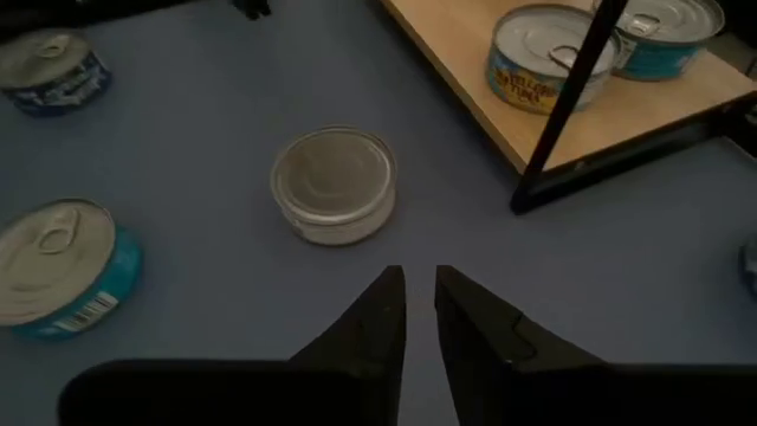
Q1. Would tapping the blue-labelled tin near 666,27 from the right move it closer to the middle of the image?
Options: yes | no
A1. yes

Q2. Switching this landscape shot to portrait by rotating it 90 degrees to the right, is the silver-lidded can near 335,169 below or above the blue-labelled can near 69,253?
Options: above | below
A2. below

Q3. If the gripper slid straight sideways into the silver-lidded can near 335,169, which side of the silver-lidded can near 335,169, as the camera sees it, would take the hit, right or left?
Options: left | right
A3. right

